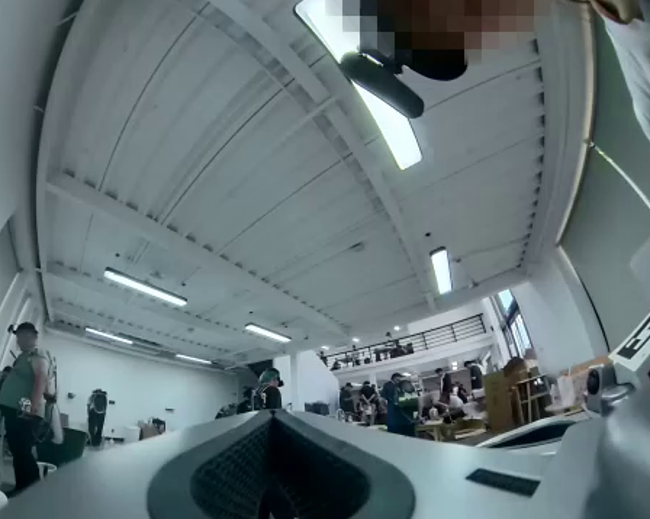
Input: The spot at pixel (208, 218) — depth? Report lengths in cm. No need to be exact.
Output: 206
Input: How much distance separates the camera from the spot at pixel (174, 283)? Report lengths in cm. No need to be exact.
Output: 277
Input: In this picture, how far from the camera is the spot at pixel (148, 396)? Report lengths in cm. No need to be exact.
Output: 344
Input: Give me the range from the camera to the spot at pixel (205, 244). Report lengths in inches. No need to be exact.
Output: 92
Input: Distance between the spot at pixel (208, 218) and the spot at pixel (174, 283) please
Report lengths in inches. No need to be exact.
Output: 58
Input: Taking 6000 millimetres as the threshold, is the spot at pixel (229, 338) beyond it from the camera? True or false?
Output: false
